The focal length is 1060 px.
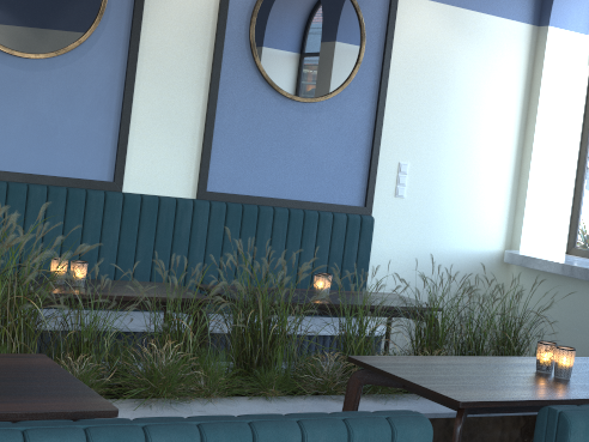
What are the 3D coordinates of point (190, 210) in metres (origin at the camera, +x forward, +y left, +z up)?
(6.53, 0.63, 0.07)

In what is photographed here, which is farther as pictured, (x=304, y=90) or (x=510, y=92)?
(x=510, y=92)

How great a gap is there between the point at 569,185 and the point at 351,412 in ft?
20.0

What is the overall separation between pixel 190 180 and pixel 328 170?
0.99 meters

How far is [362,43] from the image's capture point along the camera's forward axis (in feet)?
23.1

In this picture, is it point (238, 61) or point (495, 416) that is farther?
point (238, 61)

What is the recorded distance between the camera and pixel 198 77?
6.54 metres

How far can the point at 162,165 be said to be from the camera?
6490mm

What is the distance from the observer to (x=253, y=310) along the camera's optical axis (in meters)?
4.54

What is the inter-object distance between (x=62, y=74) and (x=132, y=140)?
1.83ft

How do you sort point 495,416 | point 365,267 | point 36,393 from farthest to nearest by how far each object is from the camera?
point 365,267 > point 495,416 > point 36,393

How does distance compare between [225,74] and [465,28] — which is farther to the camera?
[465,28]

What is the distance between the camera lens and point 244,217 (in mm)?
6712

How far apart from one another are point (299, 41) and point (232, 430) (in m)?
5.02

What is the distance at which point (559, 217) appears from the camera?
26.2 ft

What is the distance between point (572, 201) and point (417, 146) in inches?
58.1

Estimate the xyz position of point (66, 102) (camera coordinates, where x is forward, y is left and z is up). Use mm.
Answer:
(6165, 1297, 679)

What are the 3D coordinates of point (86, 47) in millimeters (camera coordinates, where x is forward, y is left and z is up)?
(6187, 1189, 999)

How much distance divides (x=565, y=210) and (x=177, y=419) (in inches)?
252

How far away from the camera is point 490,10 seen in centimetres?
757

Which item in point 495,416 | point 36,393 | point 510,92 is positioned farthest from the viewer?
point 510,92

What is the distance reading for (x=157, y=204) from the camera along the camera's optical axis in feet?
21.1

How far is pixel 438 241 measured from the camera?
7.58m
